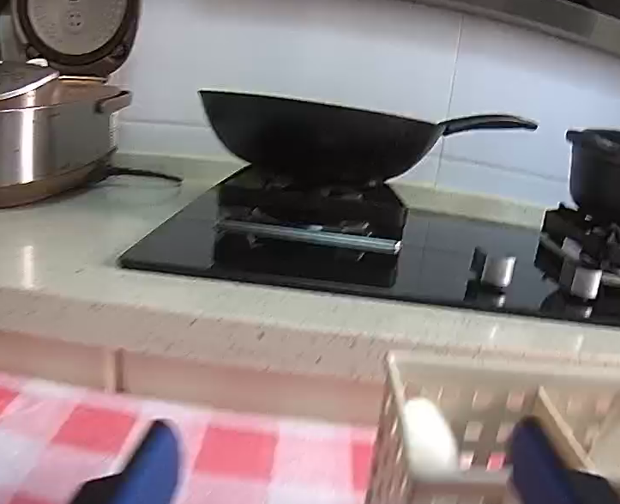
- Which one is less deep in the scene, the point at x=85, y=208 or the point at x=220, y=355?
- The point at x=220, y=355.
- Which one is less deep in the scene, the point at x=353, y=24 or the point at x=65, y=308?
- The point at x=65, y=308.
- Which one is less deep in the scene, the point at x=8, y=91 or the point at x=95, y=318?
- The point at x=95, y=318.
